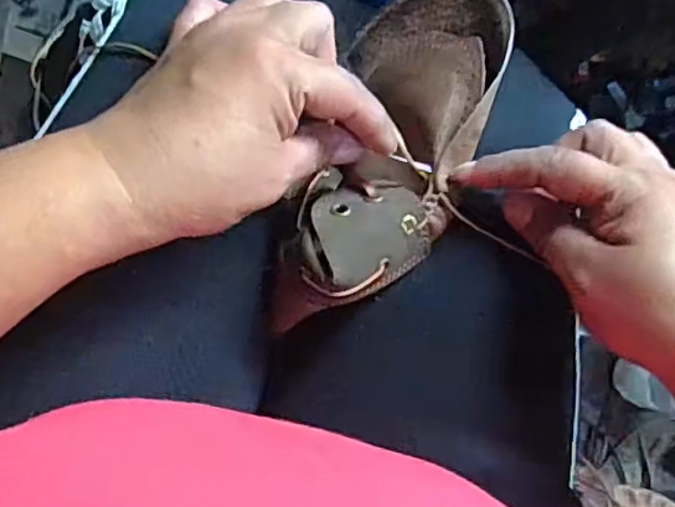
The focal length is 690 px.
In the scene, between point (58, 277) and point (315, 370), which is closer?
point (58, 277)

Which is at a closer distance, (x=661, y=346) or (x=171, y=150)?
(x=171, y=150)

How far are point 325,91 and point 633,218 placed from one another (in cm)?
13.2

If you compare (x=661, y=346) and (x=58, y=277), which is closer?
(x=58, y=277)

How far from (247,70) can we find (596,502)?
0.572 meters

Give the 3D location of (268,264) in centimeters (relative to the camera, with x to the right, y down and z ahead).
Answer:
(-3.4, 0.6, 33.8)

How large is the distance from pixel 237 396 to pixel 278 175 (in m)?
0.125

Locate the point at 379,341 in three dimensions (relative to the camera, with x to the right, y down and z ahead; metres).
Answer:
(0.020, 0.042, 0.332)

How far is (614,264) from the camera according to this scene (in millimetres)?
282

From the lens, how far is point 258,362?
1.139 feet

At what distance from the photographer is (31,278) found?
225 millimetres

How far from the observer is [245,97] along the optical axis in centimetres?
25.0

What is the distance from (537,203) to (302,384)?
14.3 centimetres

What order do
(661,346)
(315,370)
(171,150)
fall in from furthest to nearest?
(315,370), (661,346), (171,150)

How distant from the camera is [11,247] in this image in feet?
0.715

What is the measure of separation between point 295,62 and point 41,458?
16.5cm

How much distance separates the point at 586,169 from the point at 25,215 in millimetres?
217

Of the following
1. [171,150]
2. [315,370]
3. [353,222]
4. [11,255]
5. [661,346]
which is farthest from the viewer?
[315,370]

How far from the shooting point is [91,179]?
23.5cm

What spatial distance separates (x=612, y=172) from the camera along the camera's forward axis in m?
0.285

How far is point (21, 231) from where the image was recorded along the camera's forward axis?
0.723 feet

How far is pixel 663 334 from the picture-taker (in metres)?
0.274

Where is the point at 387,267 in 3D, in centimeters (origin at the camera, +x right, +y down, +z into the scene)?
(2.3, 0.6, 31.5)
